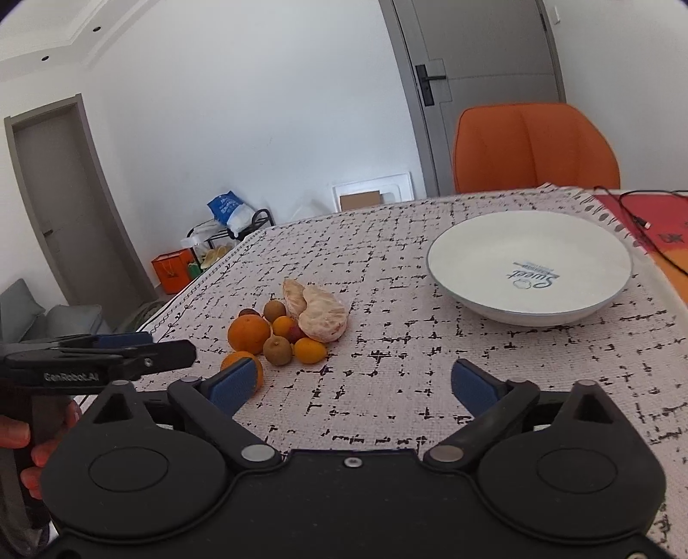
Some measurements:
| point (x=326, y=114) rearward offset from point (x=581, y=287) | 138.6 cm. |
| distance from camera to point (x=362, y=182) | 178.2 cm. |
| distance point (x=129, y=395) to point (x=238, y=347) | 22.9 cm. |
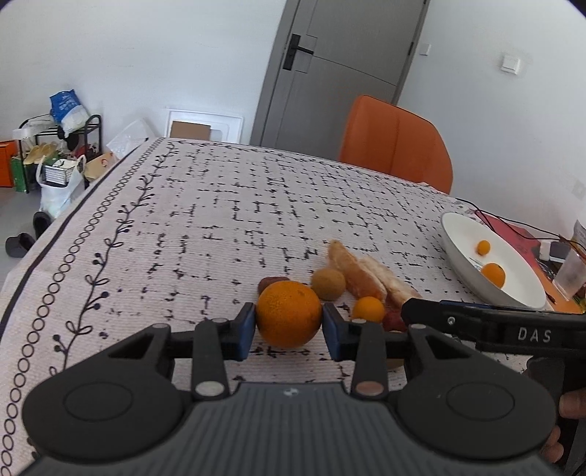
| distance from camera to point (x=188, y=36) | 113.5 cm. |
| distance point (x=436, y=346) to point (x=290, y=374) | 9.9 cm. |
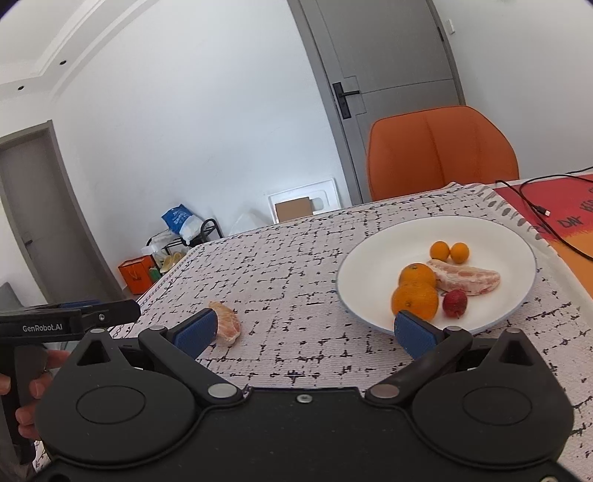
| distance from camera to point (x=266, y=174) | 180.5 cm. |
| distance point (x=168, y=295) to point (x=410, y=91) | 164.0 cm. |
